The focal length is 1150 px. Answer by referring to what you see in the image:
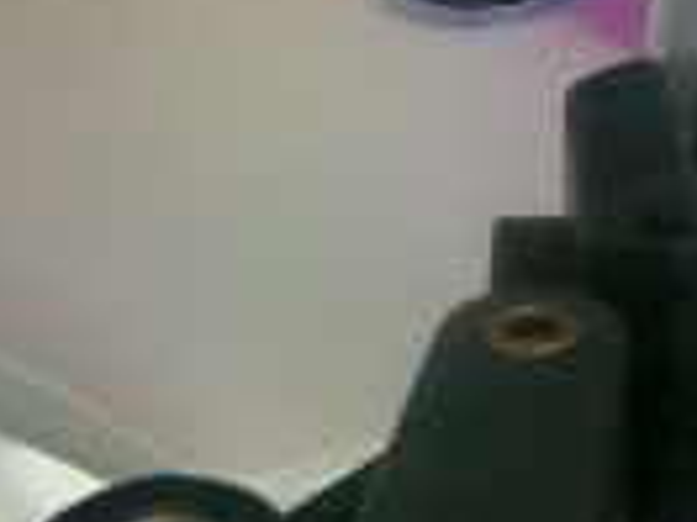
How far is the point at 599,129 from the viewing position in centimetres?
10.3

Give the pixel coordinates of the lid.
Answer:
(81, 129)

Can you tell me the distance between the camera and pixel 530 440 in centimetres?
6.9

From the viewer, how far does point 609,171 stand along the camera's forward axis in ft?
0.313

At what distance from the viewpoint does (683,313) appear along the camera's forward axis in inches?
3.37

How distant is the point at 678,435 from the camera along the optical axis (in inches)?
3.48

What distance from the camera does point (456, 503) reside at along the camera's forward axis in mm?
65

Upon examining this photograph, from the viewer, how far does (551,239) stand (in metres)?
0.096
